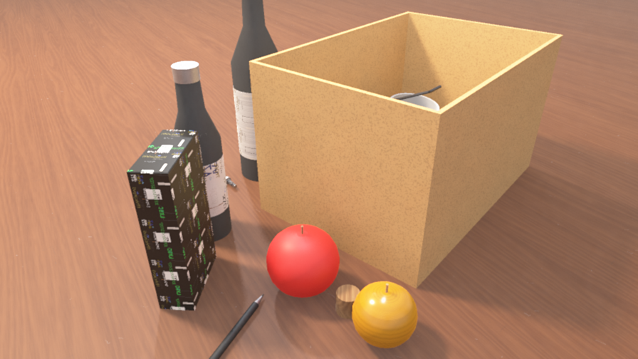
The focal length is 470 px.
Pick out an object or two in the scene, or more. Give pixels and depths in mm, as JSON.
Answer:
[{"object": "box", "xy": [174, 217], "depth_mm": 457}, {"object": "cylinder", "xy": [345, 300], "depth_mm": 501}]

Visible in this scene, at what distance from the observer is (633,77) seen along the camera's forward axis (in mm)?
1190

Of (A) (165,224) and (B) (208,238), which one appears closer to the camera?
(A) (165,224)

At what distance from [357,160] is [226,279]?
0.212 meters

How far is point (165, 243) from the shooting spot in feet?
1.559

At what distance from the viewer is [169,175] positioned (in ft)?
1.425

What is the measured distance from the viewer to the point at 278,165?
2.058 feet

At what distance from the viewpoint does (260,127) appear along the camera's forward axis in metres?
0.618

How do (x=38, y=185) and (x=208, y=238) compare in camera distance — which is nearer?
(x=208, y=238)

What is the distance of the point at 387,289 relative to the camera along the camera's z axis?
45.9 cm

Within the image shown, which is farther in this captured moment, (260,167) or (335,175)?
(260,167)

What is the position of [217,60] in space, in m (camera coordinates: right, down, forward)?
(-0.287, -0.338, 1.332)

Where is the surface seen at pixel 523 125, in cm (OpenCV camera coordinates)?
(29.8, -7.8, 68.6)

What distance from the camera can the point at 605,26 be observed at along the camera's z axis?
5.451 ft

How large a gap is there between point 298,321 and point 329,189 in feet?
0.533

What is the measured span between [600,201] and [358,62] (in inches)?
16.75

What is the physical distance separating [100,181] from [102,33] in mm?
1053

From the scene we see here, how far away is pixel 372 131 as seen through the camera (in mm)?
499
